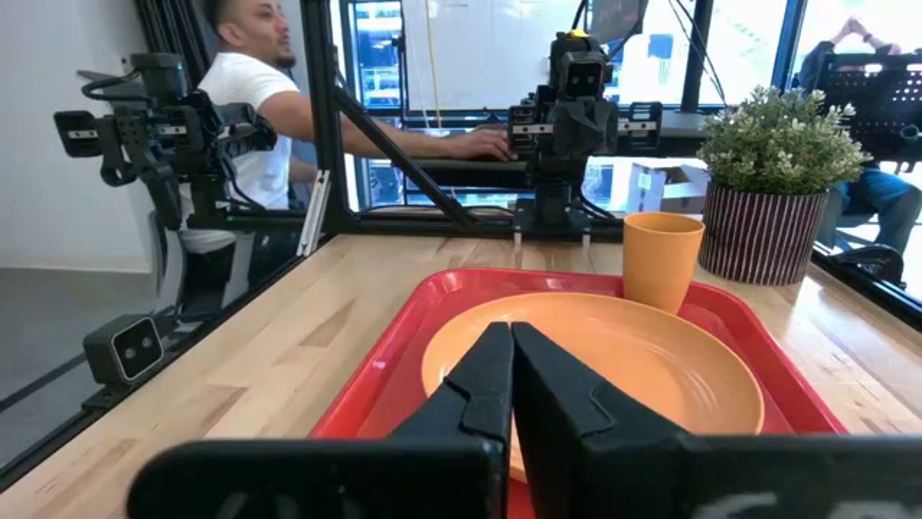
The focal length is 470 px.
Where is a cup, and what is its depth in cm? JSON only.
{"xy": [664, 235], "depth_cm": 45.4}
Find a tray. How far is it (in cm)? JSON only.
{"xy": [382, 395], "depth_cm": 38.1}
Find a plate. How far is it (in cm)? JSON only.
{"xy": [664, 361], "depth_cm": 40.5}
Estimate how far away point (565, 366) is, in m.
0.081
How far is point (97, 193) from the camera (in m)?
2.557
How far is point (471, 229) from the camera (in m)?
0.767
